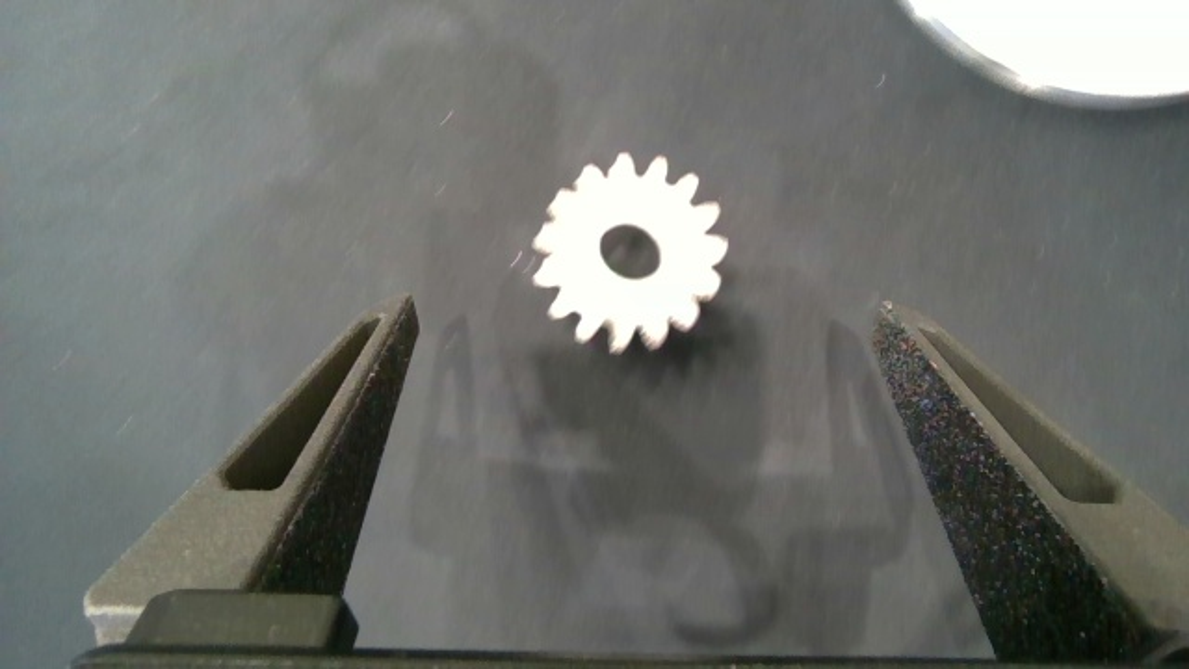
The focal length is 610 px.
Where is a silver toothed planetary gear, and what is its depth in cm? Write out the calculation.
Location: (617, 201)
Edge pixels: (576, 328), (685, 175)
Apparent size = sqrt((685 - 576)^2 + (328 - 175)^2) = 188 px
Actual size: about 4.3 cm
Distance = focal length * actual size / apparent size = 610 * 4.3 / 188 = 14.0 cm
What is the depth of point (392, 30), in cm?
16.4
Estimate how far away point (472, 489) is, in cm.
16.2
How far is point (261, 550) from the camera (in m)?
0.070
